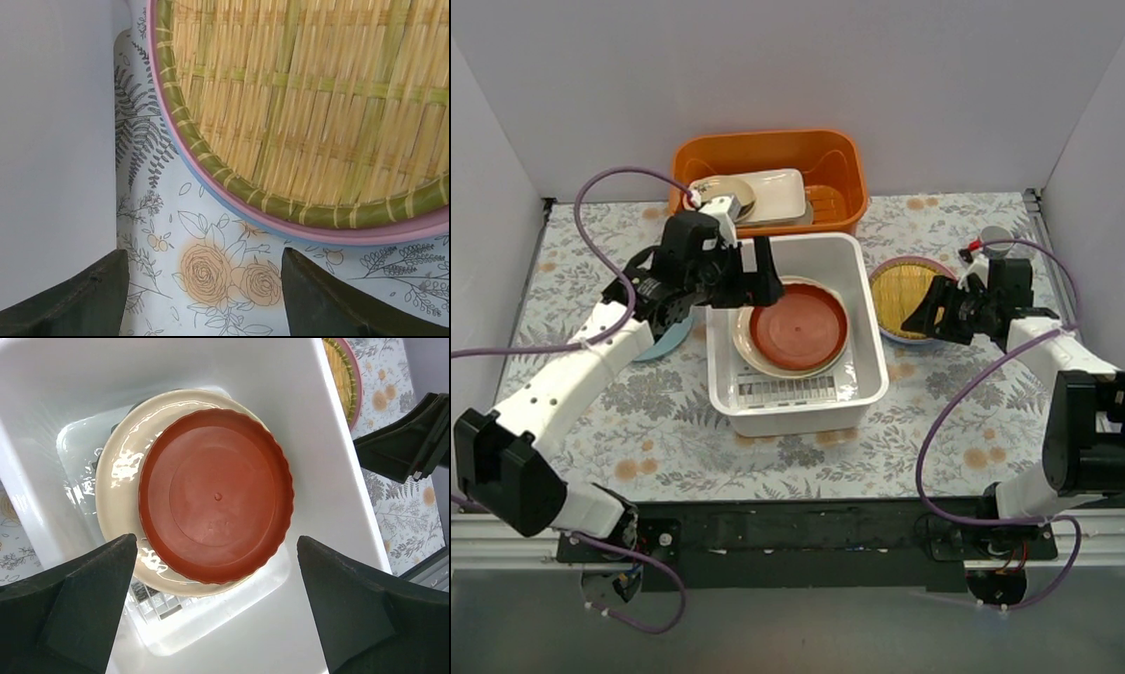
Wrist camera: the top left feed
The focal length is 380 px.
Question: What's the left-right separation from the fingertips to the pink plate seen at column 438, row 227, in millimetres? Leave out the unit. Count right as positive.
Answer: +87

